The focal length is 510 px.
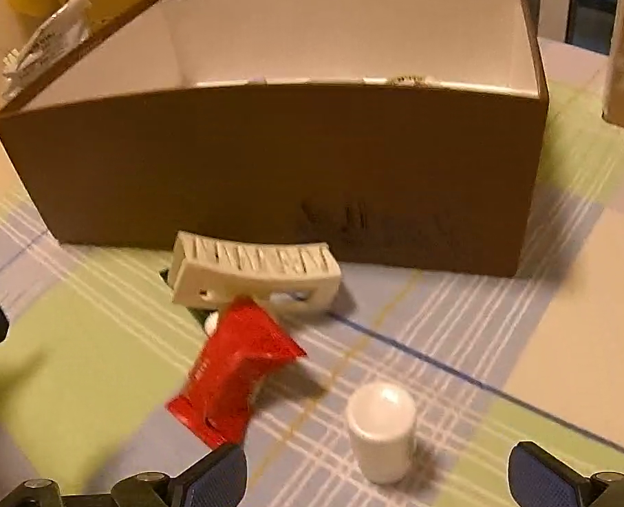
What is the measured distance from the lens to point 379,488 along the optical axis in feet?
0.685

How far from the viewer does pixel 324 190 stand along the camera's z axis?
277 mm

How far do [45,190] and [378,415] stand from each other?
0.287 m

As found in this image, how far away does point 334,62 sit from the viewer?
0.478m

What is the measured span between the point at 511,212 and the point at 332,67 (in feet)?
0.960

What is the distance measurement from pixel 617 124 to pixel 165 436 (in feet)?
1.405

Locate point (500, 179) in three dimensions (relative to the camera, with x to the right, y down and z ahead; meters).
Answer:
(0.091, -0.038, 0.239)

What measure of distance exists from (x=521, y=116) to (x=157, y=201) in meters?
0.217

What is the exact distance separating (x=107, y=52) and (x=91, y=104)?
0.177 meters

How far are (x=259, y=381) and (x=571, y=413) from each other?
15.4 cm

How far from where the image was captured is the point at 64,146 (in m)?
0.300

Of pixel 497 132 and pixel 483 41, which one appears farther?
pixel 483 41

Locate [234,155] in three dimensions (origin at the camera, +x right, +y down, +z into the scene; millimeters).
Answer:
(-42, -53, 274)

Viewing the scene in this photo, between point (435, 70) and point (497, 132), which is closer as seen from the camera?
point (497, 132)

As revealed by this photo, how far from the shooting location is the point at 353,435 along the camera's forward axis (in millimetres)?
187

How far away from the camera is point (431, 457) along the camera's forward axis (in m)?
0.215

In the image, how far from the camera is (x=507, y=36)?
0.406 m

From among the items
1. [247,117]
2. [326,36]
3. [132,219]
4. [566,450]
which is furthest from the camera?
[326,36]

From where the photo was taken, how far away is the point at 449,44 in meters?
0.430

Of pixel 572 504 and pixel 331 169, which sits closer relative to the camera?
pixel 572 504

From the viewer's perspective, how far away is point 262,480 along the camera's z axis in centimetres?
22.0

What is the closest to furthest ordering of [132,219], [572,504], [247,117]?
[572,504] < [247,117] < [132,219]

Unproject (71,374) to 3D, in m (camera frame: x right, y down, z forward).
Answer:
(-0.148, 0.068, 0.283)
